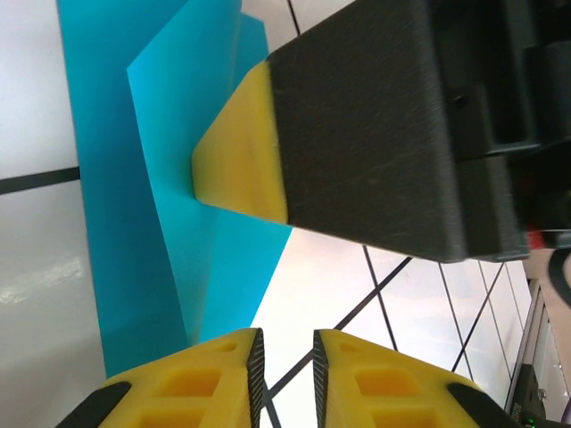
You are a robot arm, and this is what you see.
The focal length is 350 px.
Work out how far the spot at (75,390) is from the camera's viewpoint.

0.094 meters

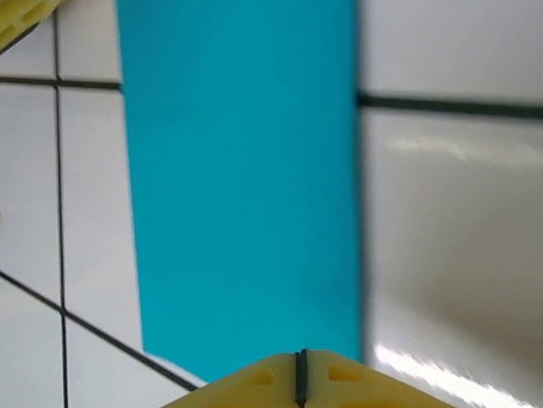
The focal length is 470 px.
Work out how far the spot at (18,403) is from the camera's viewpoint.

0.261 meters

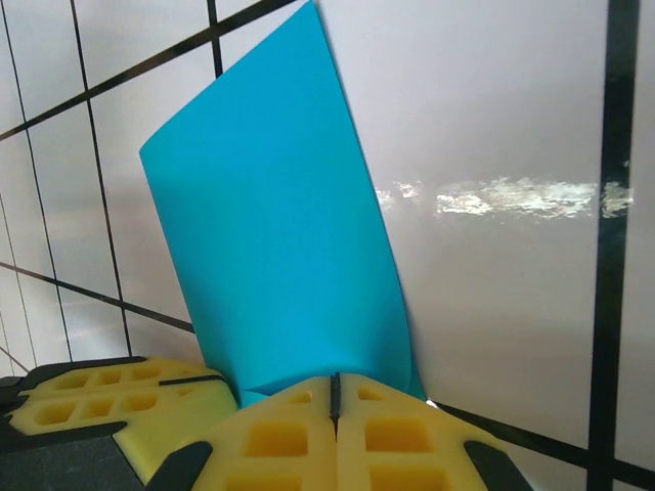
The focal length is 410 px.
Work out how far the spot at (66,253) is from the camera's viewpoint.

0.241 meters

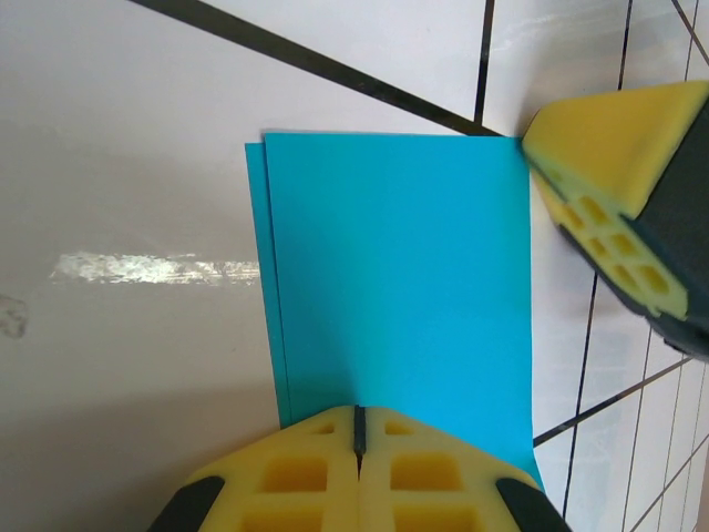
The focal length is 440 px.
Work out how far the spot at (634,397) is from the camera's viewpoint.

0.247 meters

